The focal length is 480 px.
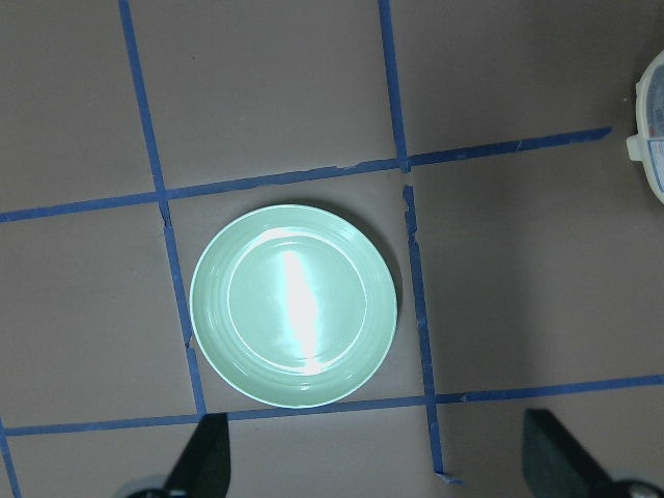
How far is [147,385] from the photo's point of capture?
51.7 cm

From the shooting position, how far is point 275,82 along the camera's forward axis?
453mm

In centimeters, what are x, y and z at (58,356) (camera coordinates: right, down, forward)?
(-30.3, 11.8, 52.2)

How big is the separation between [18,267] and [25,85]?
18.8 centimetres

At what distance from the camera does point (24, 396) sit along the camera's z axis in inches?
21.02

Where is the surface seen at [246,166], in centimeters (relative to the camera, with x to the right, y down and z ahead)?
(-8.8, -8.0, 46.8)

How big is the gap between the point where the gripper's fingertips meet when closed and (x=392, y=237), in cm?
31.6

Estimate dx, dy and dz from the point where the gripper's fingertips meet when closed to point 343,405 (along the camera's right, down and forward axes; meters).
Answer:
(-0.004, 0.105, 0.338)

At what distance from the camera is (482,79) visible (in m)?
0.43

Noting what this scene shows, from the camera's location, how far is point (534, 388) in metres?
0.48

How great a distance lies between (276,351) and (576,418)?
12.12 inches

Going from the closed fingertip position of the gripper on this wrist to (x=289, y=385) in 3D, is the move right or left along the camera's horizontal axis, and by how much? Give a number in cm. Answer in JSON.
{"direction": "left", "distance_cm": 6.0}

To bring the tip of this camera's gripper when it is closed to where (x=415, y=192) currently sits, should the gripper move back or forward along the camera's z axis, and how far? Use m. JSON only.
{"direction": "forward", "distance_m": 0.296}

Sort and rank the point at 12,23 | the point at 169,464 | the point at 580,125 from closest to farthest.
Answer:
the point at 580,125, the point at 12,23, the point at 169,464

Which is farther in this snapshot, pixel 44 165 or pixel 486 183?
pixel 44 165

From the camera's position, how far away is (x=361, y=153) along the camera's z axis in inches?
17.93

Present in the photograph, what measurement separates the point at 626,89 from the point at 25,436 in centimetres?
71.7

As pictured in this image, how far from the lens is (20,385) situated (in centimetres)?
53.2

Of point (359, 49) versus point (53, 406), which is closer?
point (359, 49)

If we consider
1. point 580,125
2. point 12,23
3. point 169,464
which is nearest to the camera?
point 580,125

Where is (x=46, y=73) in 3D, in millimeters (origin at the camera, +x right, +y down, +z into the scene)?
(-287, -173, 472)

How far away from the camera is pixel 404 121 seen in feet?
1.47

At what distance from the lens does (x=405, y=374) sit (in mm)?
487

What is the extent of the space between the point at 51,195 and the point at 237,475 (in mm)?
356

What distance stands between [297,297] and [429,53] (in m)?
0.26

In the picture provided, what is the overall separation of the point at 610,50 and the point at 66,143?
1.708 feet

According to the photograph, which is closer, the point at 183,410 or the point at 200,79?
the point at 200,79
